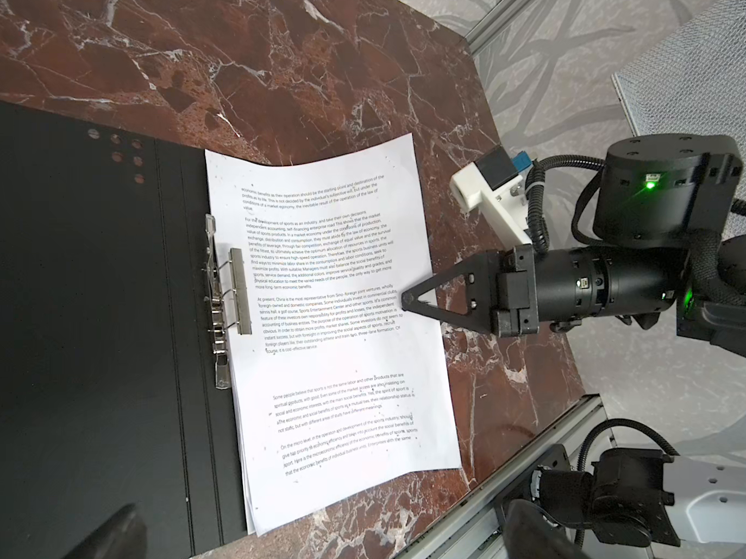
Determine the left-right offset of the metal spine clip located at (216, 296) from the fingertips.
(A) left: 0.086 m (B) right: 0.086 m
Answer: A
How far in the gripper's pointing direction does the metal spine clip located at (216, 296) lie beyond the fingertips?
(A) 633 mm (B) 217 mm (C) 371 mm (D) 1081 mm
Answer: B
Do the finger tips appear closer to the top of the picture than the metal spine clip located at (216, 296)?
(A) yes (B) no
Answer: B
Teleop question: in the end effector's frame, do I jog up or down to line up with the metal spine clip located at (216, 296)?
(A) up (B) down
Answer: B
